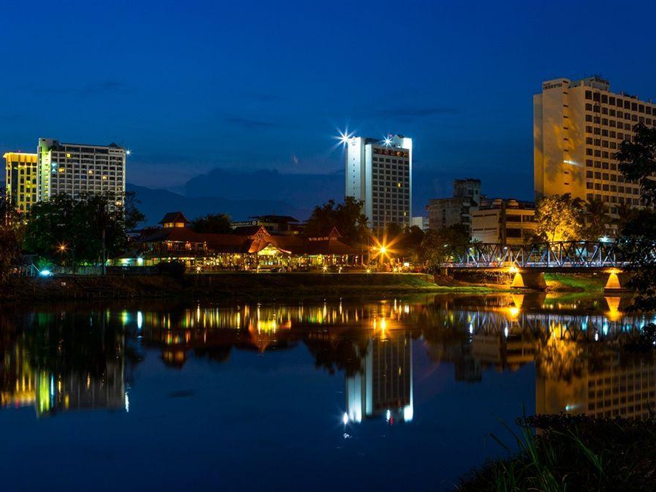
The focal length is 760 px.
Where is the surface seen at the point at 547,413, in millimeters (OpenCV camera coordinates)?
(6158, 4708, 21136)

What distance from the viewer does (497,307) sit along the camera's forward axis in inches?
2644

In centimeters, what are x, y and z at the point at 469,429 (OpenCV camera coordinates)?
(368, 477, 1957)

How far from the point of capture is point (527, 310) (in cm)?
6260

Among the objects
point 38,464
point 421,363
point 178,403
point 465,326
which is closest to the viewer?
point 38,464

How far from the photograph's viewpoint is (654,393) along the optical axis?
23.2m

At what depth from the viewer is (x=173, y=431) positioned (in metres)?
19.5

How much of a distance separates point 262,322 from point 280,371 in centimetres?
2057

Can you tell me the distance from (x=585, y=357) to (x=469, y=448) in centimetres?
1670

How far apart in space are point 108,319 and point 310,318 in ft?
44.9

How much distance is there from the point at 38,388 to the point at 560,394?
1693cm

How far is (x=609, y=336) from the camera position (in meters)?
40.4

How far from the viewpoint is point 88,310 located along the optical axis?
5773cm

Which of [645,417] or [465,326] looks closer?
[645,417]

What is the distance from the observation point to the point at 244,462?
54.7 ft

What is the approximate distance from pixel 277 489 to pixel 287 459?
6.62 ft

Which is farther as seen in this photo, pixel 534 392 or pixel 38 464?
pixel 534 392

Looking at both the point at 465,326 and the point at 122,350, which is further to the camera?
the point at 465,326

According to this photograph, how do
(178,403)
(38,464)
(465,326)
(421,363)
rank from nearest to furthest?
(38,464) → (178,403) → (421,363) → (465,326)

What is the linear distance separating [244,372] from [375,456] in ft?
43.1

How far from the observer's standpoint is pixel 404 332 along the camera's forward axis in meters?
44.1

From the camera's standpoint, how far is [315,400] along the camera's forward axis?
78.1ft

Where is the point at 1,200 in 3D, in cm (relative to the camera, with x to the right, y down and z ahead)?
(-1533, -214, 3577)
